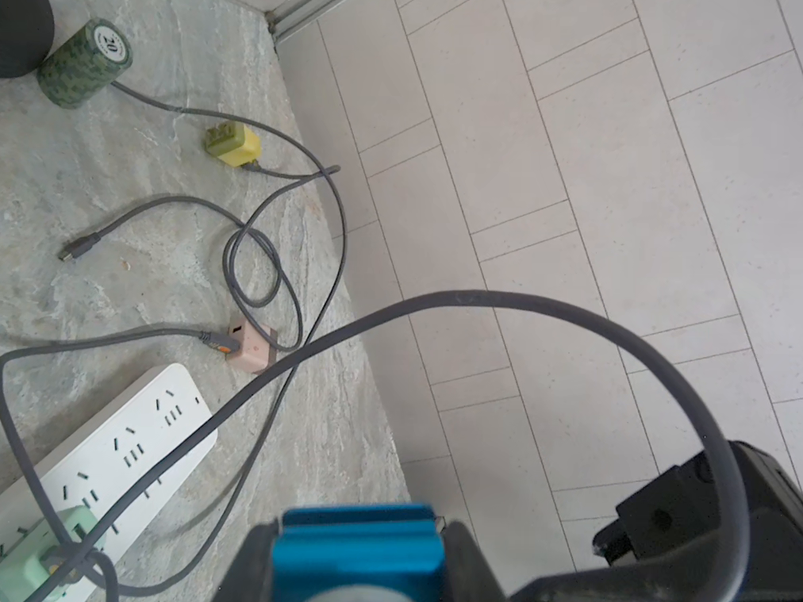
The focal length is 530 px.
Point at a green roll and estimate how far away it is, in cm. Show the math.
Position in the image: (94, 55)
Opposite edges: (47, 96), (121, 34)
Size in pixels = sqrt((121 - 47)^2 + (96 - 34)^2) = 97 px
Physical size ≈ 7.3 cm
Depth = focal length * physical size / size in pixels = 530 * 7.3 / 97 = 39.9 cm
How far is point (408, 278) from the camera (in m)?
0.750
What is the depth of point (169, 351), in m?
0.443
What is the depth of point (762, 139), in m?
0.561
